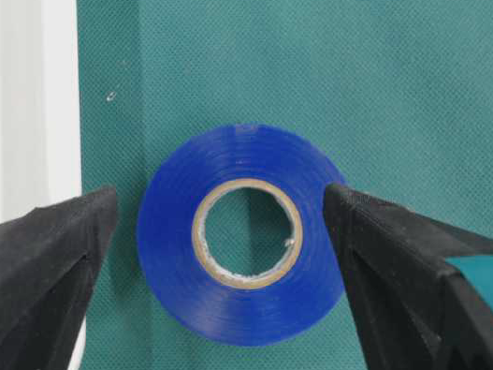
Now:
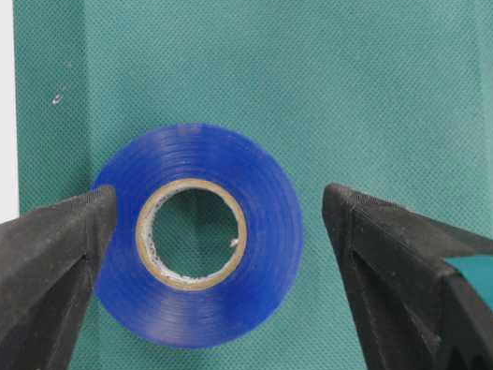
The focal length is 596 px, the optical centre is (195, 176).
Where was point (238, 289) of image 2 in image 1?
[292, 289]
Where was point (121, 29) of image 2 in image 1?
[175, 28]
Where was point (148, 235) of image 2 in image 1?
[202, 234]
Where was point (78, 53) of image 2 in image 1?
[132, 52]
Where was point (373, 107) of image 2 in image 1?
[428, 109]
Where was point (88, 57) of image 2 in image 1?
[142, 55]
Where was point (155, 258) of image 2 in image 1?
[209, 256]
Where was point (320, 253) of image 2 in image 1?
hidden
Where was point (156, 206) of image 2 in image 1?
[211, 205]
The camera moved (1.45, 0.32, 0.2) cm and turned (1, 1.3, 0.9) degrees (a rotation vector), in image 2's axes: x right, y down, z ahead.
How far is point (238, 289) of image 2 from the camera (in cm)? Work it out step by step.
Match in image 1: (292, 289)
Lens distortion: small
Without the rotation = (292, 289) rotated by (-1, -1.3, -0.9) degrees = (280, 298)
Shift in x = 280 - 238 = 42 px
Pixels from centre = 280 - 195 = 85 px
Depth = (focal length · move right - pixels from centre · move ahead) / shift = (596 · 1.45 - 85 · 0.2) / 42 = (864.2 - 17) / 42 = 847.2 / 42 = 20.2 cm
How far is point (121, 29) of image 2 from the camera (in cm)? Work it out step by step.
Match in image 1: (175, 28)
Lens distortion: small
Without the rotation = (175, 28) rotated by (-1, -1.3, -0.9) degrees = (159, 39)
Shift in x = 159 - 121 = 38 px
Pixels from centre = 159 - 195 = -36 px
Depth = (focal length · move right - pixels from centre · move ahead) / shift = (596 · 1.45 - (-36) · 0.2) / 38 = (864.2 - (-7.2)) / 38 = 871.4 / 38 = 22.9 cm
